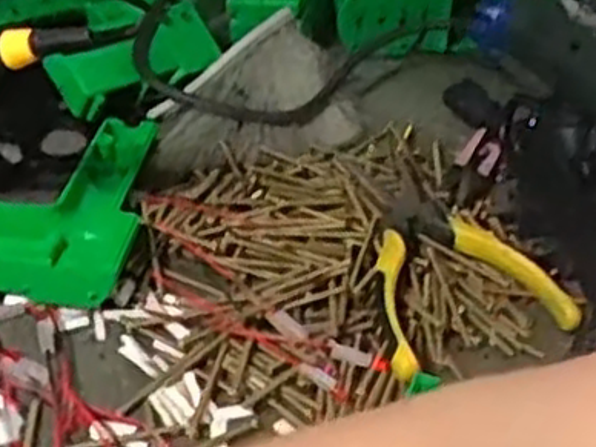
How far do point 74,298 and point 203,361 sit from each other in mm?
74

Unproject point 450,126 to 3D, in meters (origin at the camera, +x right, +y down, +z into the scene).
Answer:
(0.096, -0.061, 0.649)

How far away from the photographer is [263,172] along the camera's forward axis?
1.902ft

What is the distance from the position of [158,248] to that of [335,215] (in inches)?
3.76

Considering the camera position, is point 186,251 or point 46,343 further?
point 186,251

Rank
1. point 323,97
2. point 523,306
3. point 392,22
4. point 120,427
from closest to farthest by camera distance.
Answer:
point 120,427, point 523,306, point 323,97, point 392,22

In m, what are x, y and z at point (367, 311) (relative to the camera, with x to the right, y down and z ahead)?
(0.034, 0.043, 0.503)

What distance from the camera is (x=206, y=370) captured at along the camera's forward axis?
1.602 feet

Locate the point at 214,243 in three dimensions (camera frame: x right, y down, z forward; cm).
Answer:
(-4.5, 1.1, 55.1)

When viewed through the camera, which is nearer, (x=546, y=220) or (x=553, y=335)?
(x=553, y=335)

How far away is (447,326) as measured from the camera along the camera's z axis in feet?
1.641

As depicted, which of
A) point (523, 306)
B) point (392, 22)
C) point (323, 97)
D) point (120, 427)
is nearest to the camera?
point (120, 427)

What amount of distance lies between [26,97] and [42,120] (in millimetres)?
17

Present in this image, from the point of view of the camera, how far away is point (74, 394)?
47.4cm

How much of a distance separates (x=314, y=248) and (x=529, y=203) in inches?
4.99

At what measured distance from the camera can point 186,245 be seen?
549 millimetres

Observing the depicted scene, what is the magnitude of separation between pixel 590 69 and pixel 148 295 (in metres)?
0.277

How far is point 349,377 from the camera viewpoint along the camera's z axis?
0.473 m

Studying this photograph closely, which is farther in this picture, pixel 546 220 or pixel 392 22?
pixel 392 22

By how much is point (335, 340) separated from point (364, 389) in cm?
2.9

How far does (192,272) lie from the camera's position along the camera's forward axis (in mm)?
537

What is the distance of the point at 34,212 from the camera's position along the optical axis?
21.24 inches

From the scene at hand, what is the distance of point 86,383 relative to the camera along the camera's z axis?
1.581 ft
